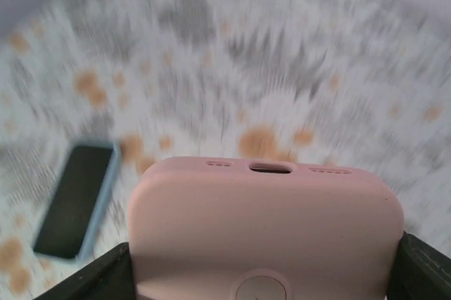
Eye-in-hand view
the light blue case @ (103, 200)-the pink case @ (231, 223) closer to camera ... pink case
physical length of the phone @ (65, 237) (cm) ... 15
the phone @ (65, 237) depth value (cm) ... 36
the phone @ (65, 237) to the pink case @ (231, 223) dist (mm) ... 369
